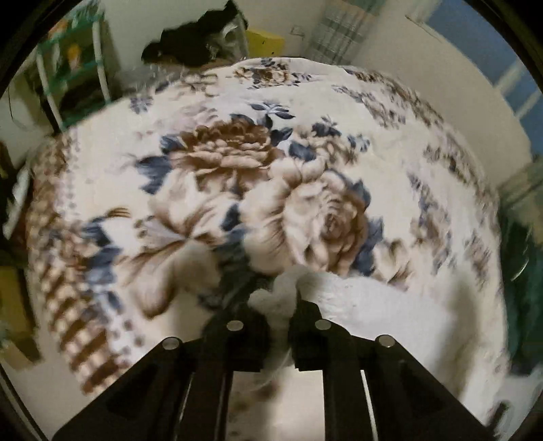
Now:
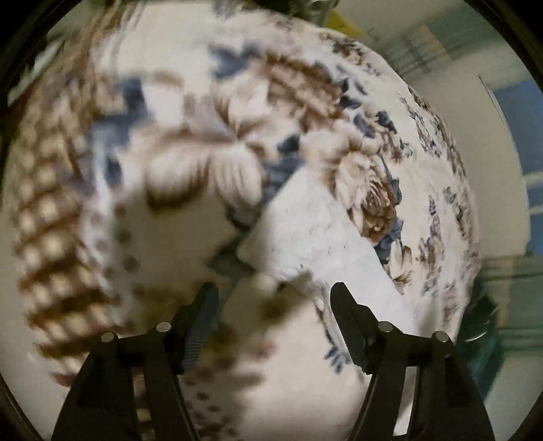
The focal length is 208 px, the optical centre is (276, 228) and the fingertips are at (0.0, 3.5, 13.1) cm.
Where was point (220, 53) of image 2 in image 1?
[145, 161]
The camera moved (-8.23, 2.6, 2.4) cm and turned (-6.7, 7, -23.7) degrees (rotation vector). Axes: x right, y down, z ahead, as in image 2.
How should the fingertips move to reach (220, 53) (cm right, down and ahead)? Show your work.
Match in image 1: (145, 161)
Lens distortion: too large to triangulate
Estimated depth ≈ 16.8 cm
Right of the camera ≈ -6.4 cm
Down from the camera ≈ -19.9 cm
From the fingertips = (right, down, depth) − fingertips = (-6.4, -19.9, 16.8) − (0.0, 3.5, 13.1) = (-6.4, -23.4, 3.7) cm
If I closed now, would that point be between the fingertips? no
